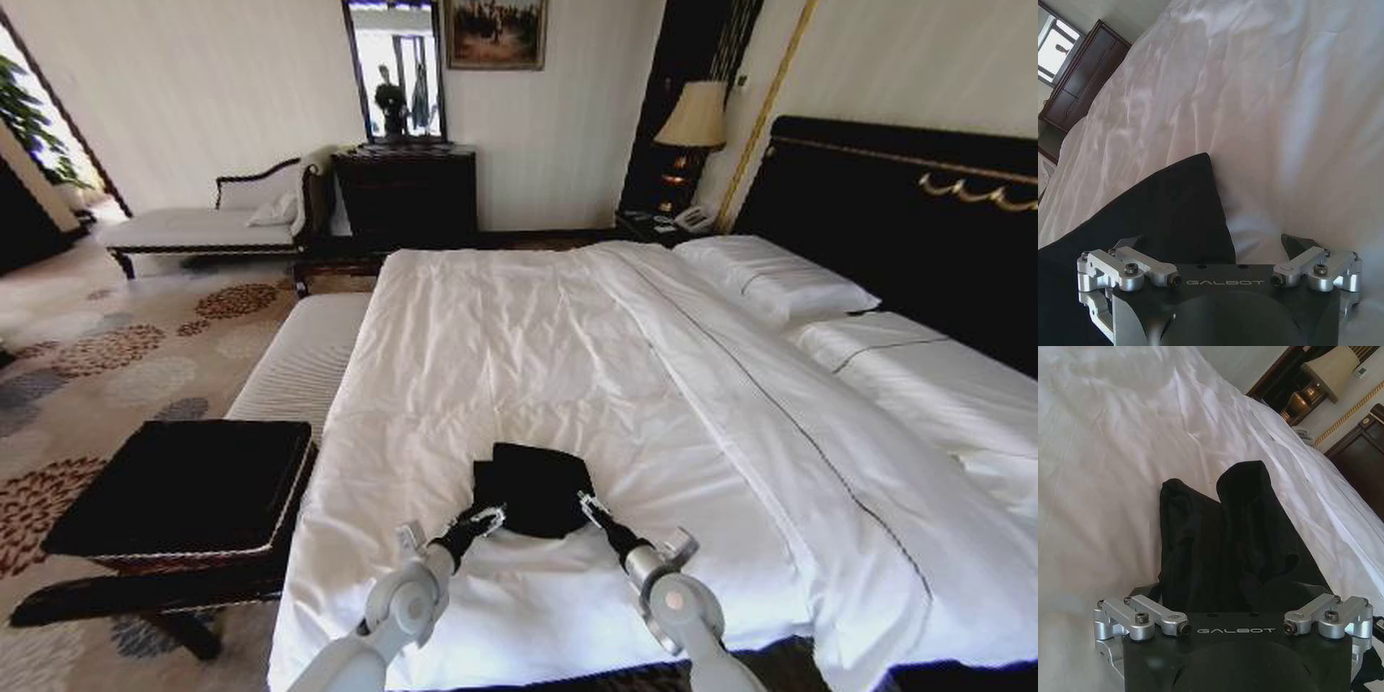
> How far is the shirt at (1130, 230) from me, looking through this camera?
Its depth is about 28.3 centimeters.
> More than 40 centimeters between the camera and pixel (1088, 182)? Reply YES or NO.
YES.
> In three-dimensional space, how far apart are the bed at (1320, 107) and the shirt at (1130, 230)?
~20.9 centimeters
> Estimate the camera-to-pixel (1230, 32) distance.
44.9 centimeters.
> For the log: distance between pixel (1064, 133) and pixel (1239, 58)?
approx 331.7 centimeters
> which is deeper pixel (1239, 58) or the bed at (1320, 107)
Looks like pixel (1239, 58).
